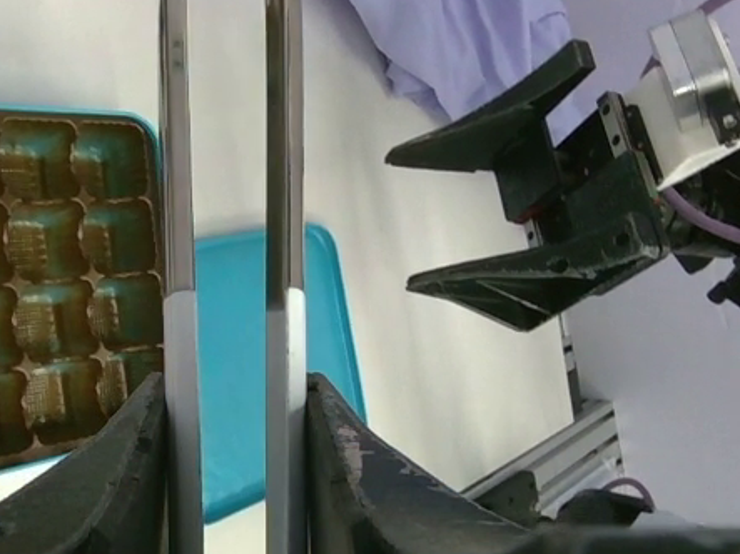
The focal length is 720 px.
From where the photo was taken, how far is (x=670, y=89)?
1.228ft

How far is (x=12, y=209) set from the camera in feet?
1.183

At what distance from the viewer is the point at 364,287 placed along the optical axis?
0.613 meters

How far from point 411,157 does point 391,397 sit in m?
0.247

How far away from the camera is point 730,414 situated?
0.855 meters

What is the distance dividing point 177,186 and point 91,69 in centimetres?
35.5

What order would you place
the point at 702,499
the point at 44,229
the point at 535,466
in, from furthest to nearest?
the point at 702,499 > the point at 535,466 > the point at 44,229

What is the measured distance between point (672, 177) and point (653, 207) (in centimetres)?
2.9

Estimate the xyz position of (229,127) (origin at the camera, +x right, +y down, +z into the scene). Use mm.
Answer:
(-103, -109, 518)

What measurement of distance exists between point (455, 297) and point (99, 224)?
0.204 metres

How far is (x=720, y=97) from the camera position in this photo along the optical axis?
37.0cm

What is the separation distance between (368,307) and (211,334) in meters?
0.165

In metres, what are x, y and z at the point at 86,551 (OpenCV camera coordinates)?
(-0.025, 0.024, 0.059)

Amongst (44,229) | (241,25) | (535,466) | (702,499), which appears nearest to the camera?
(44,229)

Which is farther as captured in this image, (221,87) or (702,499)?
(702,499)

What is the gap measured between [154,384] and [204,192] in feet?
1.267

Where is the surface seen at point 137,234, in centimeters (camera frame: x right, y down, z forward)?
(-13.4, -2.5, 40.2)

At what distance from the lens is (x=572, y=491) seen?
844mm

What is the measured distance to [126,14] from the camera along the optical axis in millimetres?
459

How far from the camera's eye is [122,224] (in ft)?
1.300

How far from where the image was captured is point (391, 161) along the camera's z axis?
45.7cm

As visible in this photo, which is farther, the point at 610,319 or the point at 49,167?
the point at 610,319

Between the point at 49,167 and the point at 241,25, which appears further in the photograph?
the point at 241,25
